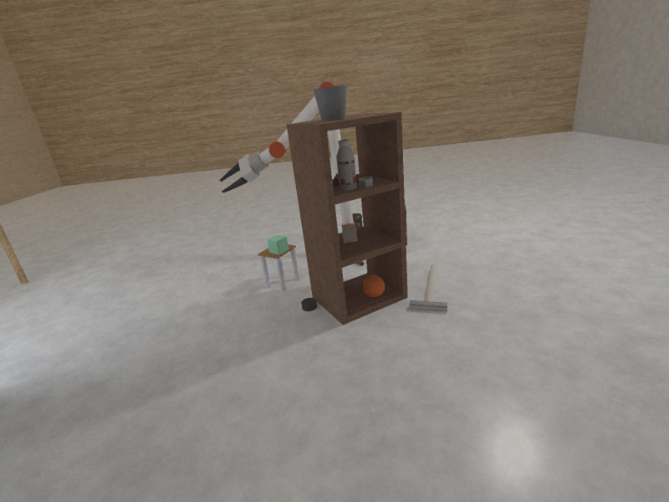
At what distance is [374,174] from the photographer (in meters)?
1.118

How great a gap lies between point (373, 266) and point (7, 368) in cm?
115.0

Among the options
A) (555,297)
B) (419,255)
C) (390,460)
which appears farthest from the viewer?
(419,255)

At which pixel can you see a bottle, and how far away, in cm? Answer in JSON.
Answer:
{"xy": [346, 166], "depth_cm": 97.4}

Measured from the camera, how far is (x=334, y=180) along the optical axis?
3.426 ft

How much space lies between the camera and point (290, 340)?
1.033 m

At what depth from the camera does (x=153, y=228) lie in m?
2.243

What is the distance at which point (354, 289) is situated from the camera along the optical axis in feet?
4.030

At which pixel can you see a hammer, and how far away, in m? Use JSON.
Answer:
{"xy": [430, 295], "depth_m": 1.127}

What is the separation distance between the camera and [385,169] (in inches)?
41.70

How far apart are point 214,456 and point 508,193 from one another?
2.019 m

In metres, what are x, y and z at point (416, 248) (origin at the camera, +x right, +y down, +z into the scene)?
(0.344, -0.009, 1.531)

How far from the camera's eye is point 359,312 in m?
1.097

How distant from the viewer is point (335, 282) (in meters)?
1.034

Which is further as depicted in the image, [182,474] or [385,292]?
[385,292]

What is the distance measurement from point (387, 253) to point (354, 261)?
0.189 m

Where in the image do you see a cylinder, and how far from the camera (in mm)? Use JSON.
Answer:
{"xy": [308, 304], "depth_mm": 1166}

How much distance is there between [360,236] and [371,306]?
0.747 feet

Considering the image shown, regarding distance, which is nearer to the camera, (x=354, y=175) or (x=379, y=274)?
(x=354, y=175)

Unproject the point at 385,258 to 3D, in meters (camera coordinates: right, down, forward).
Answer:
(0.169, 0.023, 1.194)

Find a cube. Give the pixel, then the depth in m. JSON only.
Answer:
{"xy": [278, 244], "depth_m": 1.260}
